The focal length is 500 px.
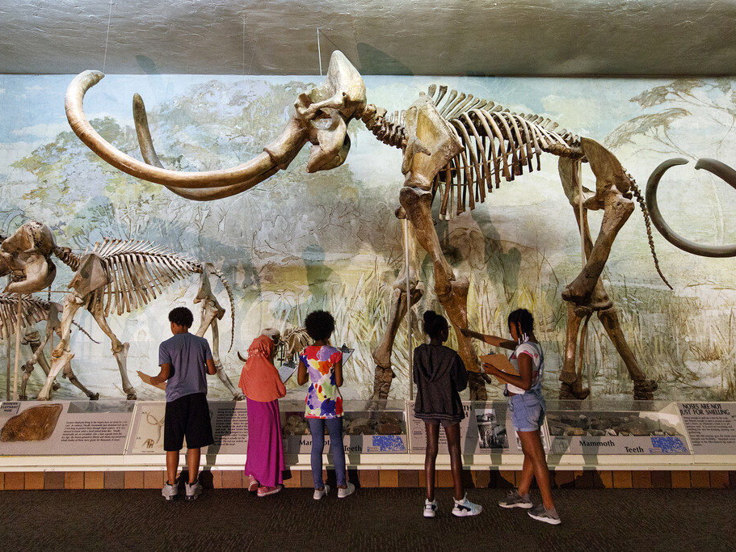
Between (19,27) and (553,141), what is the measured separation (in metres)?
6.72

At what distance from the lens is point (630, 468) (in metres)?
3.87

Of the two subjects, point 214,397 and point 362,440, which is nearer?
point 362,440

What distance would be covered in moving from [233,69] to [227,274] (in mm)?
2994

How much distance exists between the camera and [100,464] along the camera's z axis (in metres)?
3.80

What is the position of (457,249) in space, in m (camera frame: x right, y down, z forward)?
(1.22, -0.36, 6.98)

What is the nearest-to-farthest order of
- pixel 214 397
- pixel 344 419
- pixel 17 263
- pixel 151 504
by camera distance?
1. pixel 151 504
2. pixel 344 419
3. pixel 17 263
4. pixel 214 397

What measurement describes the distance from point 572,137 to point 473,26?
7.77 feet

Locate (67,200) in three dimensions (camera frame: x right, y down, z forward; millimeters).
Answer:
(-4478, -1130, 7288)

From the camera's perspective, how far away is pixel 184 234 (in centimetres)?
717

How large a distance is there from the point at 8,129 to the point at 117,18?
2755 mm

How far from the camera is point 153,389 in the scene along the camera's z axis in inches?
275

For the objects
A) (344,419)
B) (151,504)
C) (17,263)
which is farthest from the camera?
(17,263)

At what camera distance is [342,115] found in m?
4.18

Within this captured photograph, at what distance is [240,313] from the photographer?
22.6ft

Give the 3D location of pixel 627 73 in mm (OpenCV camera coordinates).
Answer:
(3700, -2892, 7438)

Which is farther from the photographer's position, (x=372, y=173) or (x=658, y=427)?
(x=372, y=173)

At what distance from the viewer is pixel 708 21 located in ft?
21.2

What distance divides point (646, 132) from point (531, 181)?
1.79 metres

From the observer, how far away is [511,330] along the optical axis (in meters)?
3.38

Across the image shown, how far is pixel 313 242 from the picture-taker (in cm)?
702

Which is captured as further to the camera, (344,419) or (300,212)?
(300,212)

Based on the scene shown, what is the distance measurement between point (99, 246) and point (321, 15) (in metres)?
3.80
